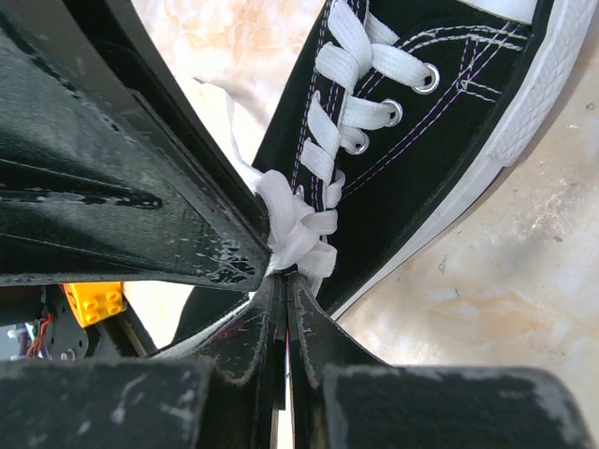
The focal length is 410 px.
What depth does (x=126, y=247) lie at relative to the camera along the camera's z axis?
0.10 m

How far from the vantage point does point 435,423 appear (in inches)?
1.21

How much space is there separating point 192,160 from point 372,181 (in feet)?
0.24

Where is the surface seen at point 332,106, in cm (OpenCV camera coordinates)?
(1.1, -3.9, 13.3)

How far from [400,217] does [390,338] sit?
6.0cm

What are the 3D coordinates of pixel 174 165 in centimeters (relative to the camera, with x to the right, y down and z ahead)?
(-2.8, -1.3, 8.9)

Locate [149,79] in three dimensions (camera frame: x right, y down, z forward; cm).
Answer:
(-3.6, -3.5, 9.8)

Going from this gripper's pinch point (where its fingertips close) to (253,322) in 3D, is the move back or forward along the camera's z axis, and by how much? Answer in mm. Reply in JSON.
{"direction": "back", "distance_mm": 53}

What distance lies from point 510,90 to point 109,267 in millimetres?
123

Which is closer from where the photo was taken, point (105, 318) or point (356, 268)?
point (356, 268)

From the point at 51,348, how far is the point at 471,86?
403 mm

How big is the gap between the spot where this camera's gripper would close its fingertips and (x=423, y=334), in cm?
6.3

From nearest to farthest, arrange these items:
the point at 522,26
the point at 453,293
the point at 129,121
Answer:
1. the point at 129,121
2. the point at 522,26
3. the point at 453,293

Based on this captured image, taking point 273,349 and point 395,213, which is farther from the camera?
point 395,213

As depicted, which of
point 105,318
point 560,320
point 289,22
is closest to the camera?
point 560,320

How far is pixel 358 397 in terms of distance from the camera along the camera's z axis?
0.104 feet

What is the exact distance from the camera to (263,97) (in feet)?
0.71

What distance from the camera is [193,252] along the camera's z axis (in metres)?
0.10

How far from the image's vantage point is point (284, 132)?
16.6cm

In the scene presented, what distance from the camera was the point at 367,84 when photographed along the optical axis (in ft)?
0.45

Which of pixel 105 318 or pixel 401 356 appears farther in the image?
pixel 105 318

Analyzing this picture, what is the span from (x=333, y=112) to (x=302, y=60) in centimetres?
4.1

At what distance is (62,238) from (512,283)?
0.14 metres

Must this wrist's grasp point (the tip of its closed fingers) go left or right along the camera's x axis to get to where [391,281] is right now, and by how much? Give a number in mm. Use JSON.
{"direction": "right", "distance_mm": 44}

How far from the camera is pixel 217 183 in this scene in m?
0.11

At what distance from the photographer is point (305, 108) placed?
154 millimetres

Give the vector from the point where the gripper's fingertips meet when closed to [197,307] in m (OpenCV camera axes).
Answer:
(-0.044, 0.018, 0.045)
